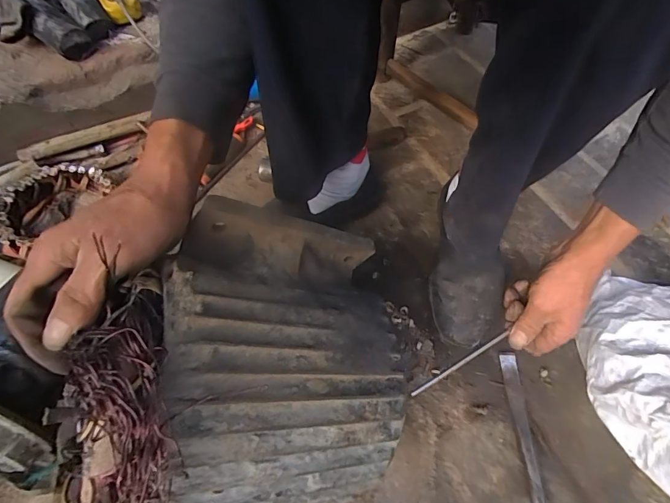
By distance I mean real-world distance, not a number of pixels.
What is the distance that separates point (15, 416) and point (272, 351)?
28.9 centimetres

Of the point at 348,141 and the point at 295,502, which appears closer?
the point at 295,502

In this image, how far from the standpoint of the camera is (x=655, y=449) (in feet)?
1.366

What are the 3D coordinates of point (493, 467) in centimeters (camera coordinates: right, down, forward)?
(18.1, 24.4, 46.4)

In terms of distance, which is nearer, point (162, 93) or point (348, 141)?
point (162, 93)

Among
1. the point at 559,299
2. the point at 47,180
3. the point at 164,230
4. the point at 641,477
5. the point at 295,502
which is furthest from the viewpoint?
the point at 47,180

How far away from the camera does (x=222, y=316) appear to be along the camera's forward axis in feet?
0.913

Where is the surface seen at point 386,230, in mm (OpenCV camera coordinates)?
(83, -36, 629)

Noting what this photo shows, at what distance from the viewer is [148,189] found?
0.903 ft

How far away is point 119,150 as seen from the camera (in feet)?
2.410

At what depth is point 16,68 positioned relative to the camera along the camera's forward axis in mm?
642

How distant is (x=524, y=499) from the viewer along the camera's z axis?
451mm

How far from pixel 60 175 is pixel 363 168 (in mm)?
492

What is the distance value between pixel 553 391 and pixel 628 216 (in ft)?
0.809

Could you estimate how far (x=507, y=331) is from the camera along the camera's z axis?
46.4cm

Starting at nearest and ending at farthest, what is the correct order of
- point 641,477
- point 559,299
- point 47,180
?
point 559,299
point 641,477
point 47,180

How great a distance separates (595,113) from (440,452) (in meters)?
0.400

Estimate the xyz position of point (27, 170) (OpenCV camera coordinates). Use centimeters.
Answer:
(-49.6, -13.4, 65.5)

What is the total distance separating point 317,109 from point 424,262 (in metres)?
0.308

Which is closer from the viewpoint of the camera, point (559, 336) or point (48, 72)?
point (559, 336)

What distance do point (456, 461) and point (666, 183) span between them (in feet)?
1.210

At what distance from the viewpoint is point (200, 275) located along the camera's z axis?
287mm

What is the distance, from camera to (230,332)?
279 mm
